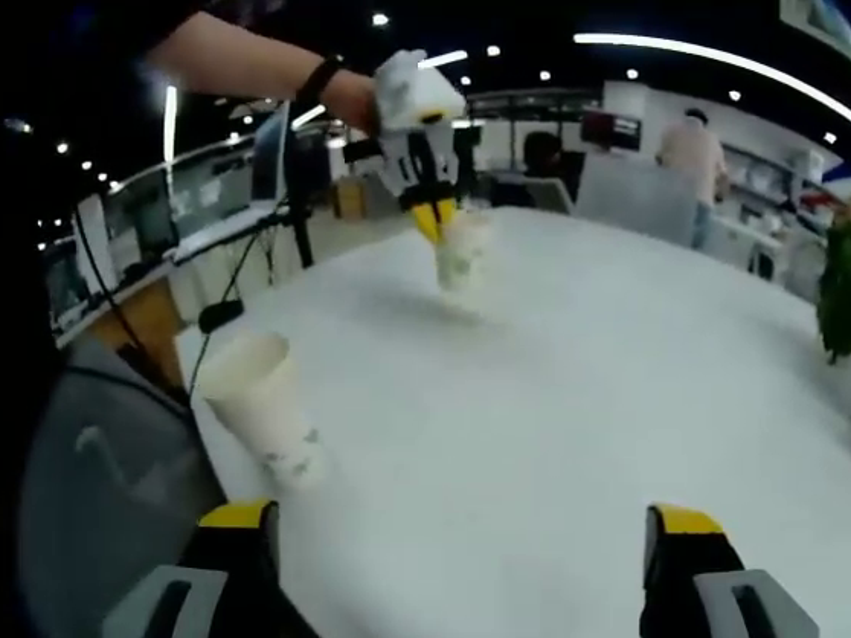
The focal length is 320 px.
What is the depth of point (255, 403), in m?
0.16
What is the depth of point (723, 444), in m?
0.23
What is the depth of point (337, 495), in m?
0.22
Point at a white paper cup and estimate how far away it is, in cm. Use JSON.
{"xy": [461, 254], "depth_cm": 31.8}
